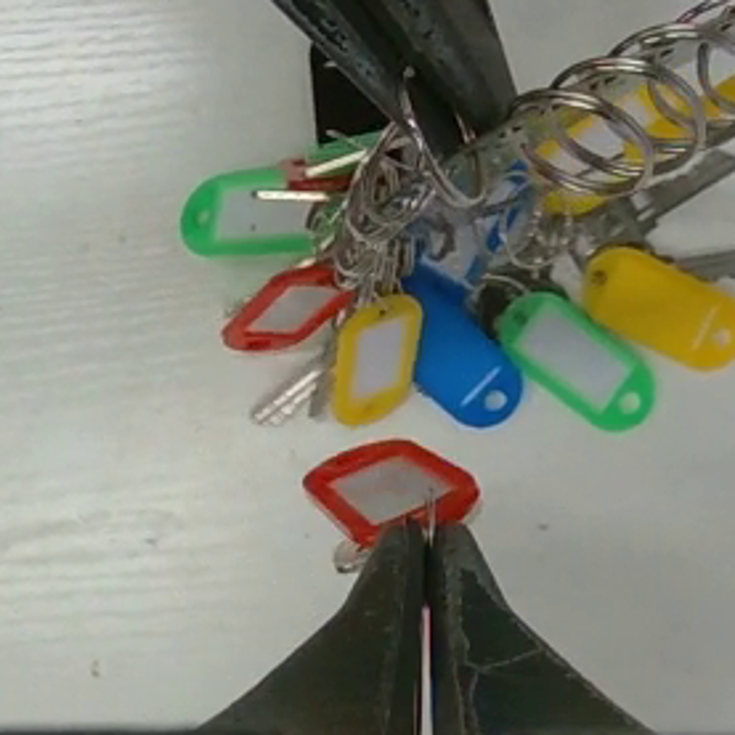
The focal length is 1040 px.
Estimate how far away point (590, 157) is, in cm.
15.0
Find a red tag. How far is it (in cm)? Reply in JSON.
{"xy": [298, 298], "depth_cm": 25.6}
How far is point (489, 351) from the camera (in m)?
0.26
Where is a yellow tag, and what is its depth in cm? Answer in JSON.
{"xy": [640, 298], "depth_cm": 27.5}
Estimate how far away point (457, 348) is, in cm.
26.0
